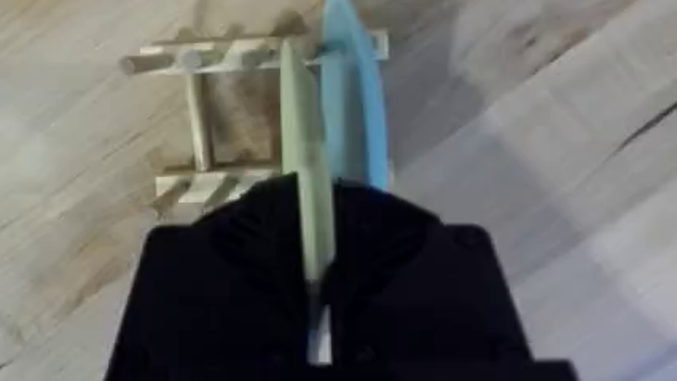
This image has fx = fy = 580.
<question>Report the depth value at the spot at <633, 185>. In centimeters, please. No need to be exact. Format: JSON</question>
<answer>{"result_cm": 32}</answer>
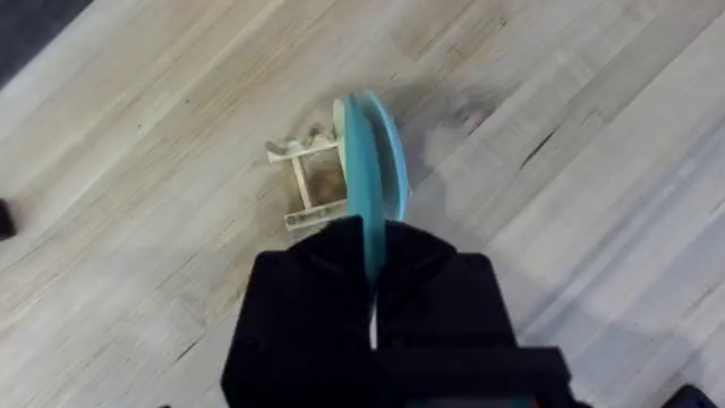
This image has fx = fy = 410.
<question>Report the depth value at the spot at <28, 68>. In centimeters, please. No need to be exact. Format: JSON</question>
<answer>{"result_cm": 41}</answer>
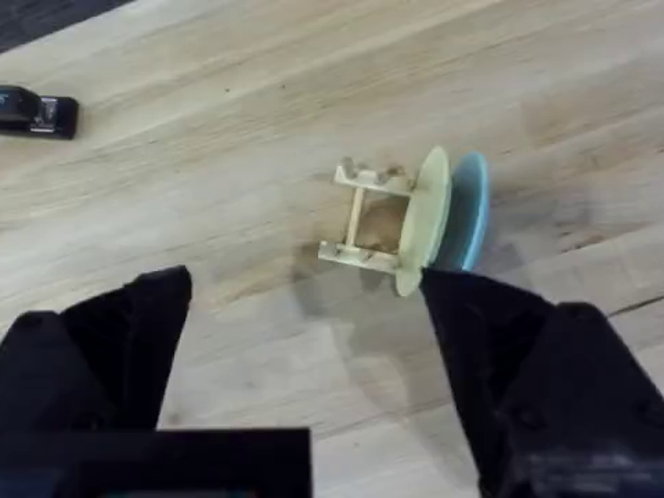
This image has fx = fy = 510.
<question>Report the depth value at the pale blue plate seen at <471, 208>. In centimeters, please. No need to be exact. Format: JSON</question>
<answer>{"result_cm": 34}</answer>
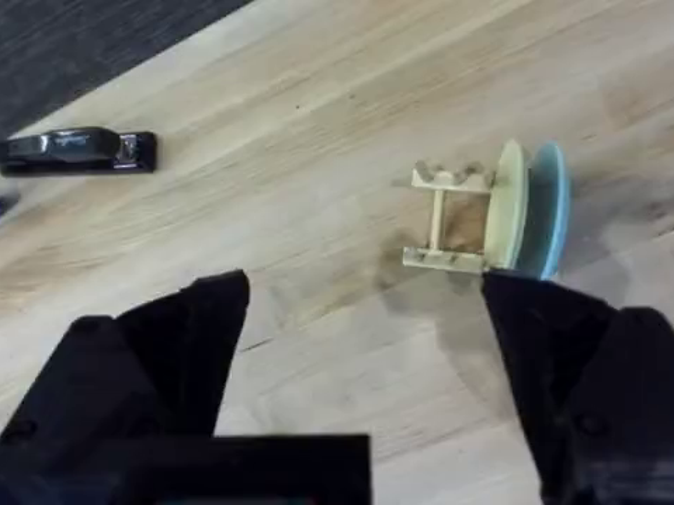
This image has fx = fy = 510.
<question>Report the depth value at the cream plate seen at <509, 208>. In centimeters, please. No need to be exact. Format: JSON</question>
<answer>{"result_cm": 35}</answer>
